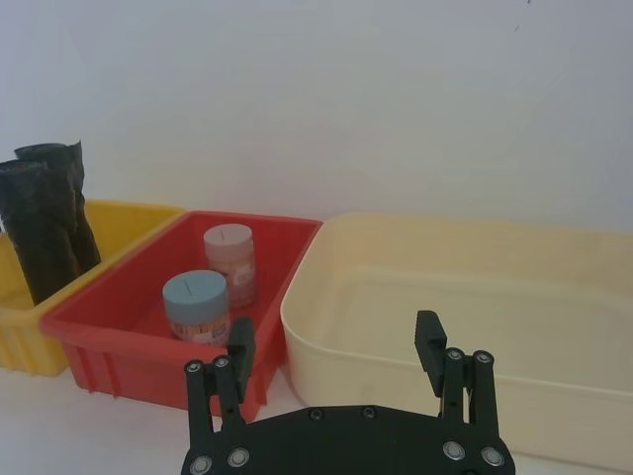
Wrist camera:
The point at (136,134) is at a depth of 567 mm.
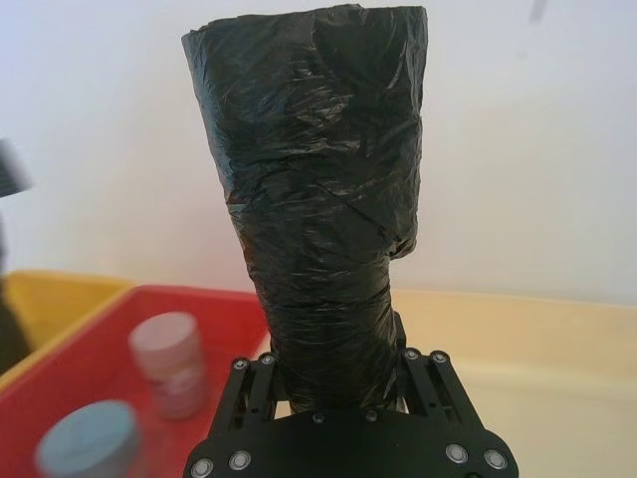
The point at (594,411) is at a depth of 322 mm.
